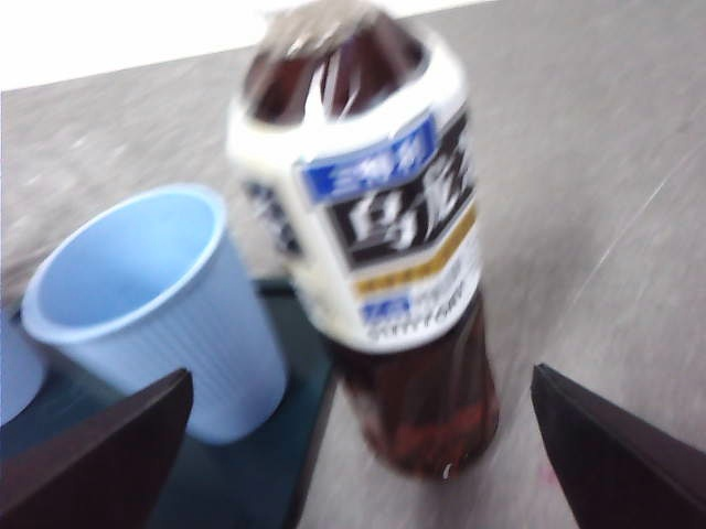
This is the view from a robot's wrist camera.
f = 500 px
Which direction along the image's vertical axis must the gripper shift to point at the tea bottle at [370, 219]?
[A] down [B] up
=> B
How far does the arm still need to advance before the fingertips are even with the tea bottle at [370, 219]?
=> 13 mm
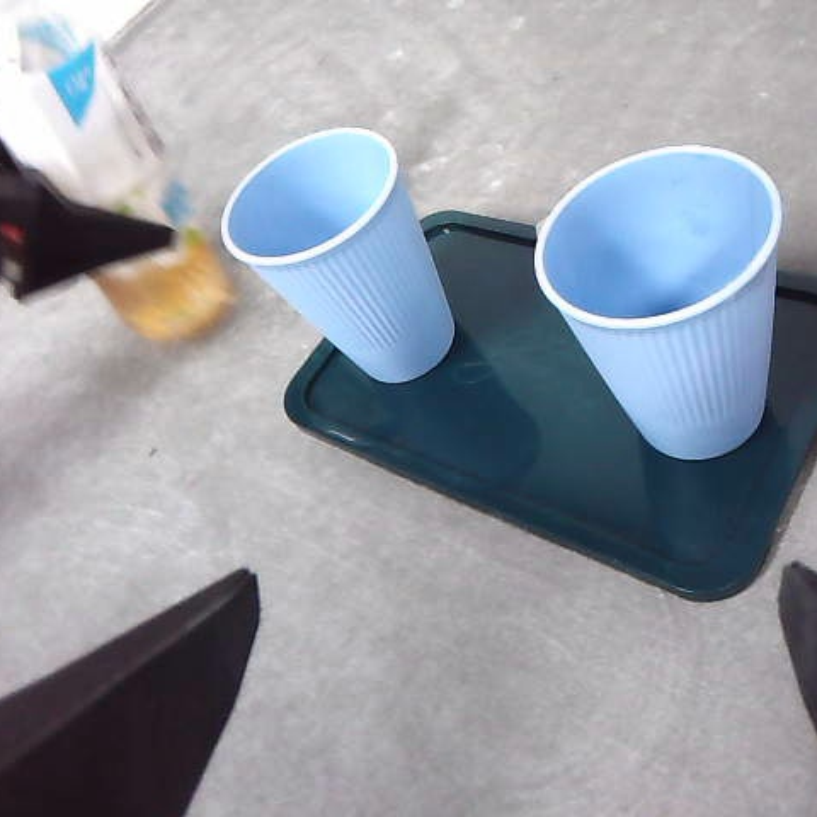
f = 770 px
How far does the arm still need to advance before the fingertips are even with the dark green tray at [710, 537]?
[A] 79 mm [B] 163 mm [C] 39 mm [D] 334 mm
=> B
